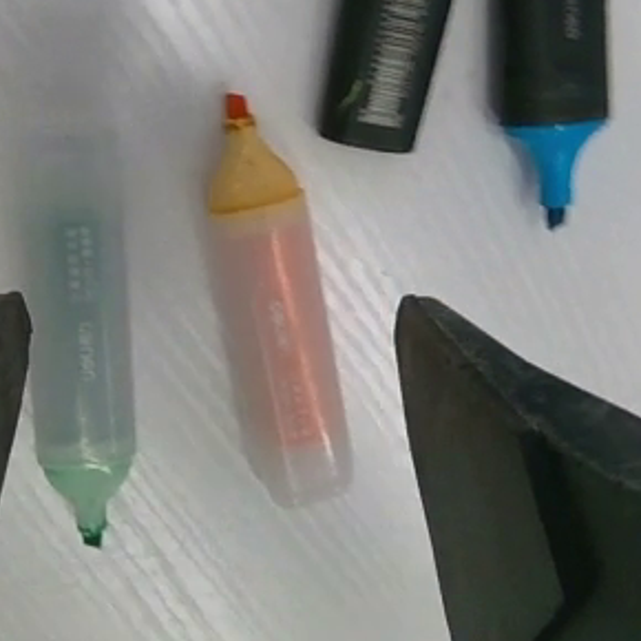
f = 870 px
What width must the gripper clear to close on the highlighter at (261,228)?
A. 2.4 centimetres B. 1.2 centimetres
A
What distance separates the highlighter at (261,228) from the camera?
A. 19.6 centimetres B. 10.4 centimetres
A
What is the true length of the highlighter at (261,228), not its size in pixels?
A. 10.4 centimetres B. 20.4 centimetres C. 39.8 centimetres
A
